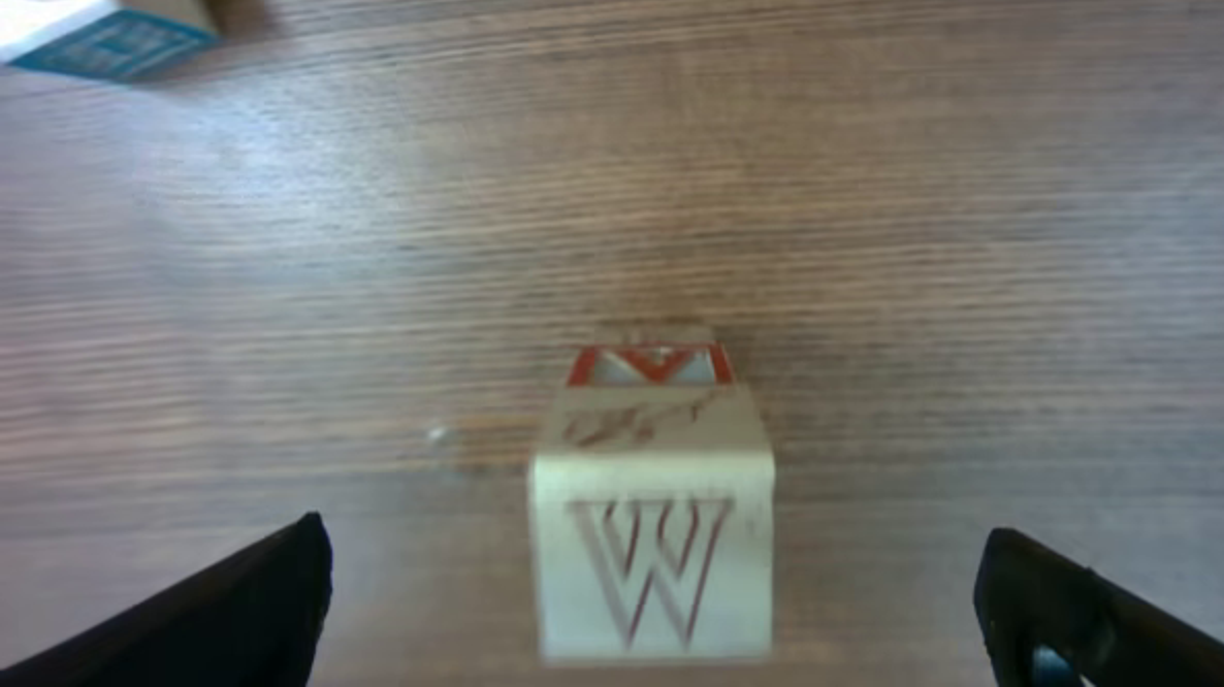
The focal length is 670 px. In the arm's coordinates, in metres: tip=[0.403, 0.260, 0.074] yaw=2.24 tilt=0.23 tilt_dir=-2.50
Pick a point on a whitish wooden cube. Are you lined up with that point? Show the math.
Whitish wooden cube: at (653, 463)
Where the gripper would land: (652, 560)
Error right in the picture ≈ 0.000 m
Error up in the picture ≈ 0.018 m
Picture right, in the arm's axes = (cos(yaw), sin(yaw)) = (cos(2.24), sin(2.24)) = (-0.620, 0.784)
Picture up, in the arm's axes = (-sin(yaw), cos(yaw)) = (-0.784, -0.620)
Move = error right × picture right + error up × picture up = 0.000 × (-0.620, 0.784) + 0.018 × (-0.784, -0.620) = (-0.014, -0.011) m
New position = tip + move = (0.403, 0.260) + (-0.014, -0.011) = (0.389, 0.249) m
Distance to move = √((-0.014)² + (-0.011)²) = 0.018 m
Lined up (within 0.02 m)? 0.018 < 0.02, so yes
